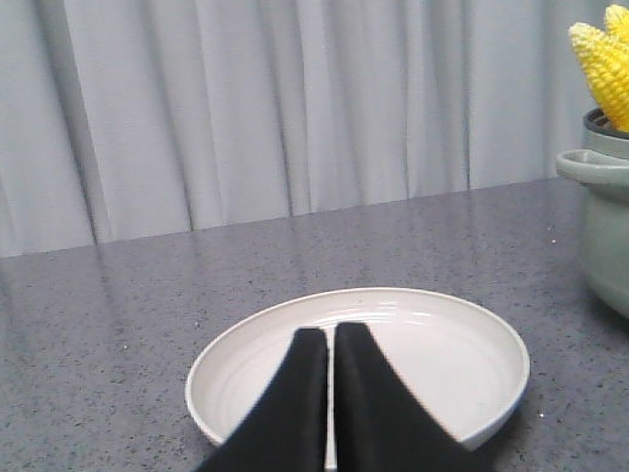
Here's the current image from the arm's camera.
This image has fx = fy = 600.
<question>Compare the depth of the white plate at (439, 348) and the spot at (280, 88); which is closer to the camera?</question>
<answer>The white plate at (439, 348).</answer>
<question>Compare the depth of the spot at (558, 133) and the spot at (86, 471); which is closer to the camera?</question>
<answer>The spot at (86, 471).</answer>
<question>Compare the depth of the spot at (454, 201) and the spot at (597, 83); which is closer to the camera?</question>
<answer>The spot at (597, 83).</answer>
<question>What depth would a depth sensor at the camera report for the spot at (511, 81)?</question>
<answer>30.6 inches.</answer>
